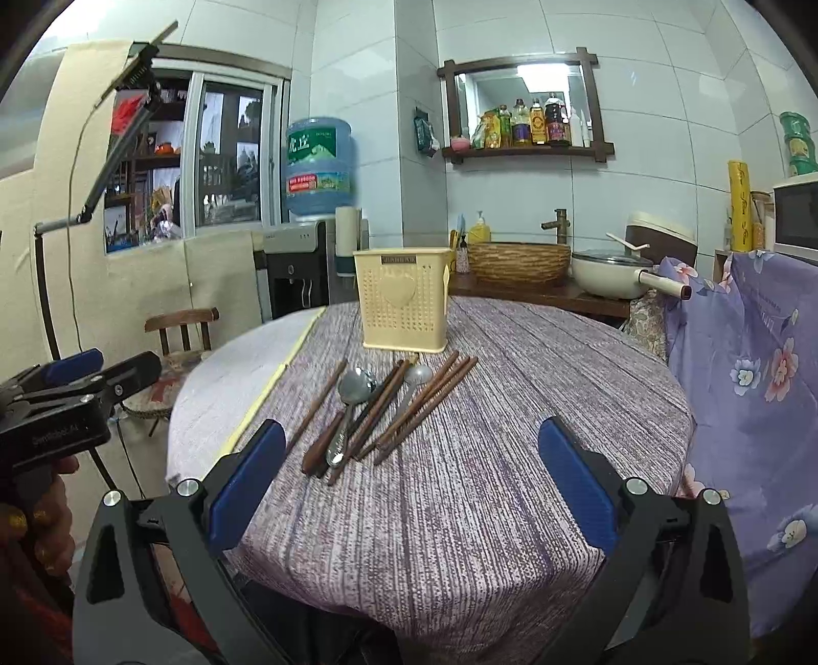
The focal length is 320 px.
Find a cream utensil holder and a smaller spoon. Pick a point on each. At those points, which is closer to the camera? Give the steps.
Cream utensil holder: at (404, 307), depth: about 47.1 cm
Smaller spoon: at (418, 374), depth: about 38.6 cm
Compare the depths: 38.6 < 47.1
Closer: smaller spoon
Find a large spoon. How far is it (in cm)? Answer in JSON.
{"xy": [353, 389], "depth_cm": 34.6}
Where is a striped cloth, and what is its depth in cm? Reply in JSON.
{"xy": [512, 435], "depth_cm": 27.3}
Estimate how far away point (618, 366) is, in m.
0.392
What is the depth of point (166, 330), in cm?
78.9
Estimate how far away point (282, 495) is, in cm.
20.3
